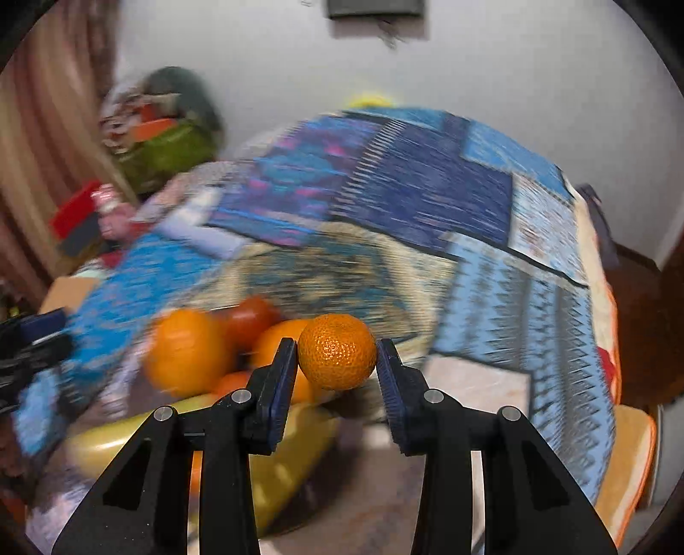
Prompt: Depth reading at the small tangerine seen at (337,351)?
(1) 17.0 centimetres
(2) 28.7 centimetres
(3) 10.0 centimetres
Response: (3)

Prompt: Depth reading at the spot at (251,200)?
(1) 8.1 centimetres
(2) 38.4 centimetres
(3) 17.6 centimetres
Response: (2)

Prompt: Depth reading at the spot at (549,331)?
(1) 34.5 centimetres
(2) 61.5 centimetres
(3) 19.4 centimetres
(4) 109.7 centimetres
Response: (3)

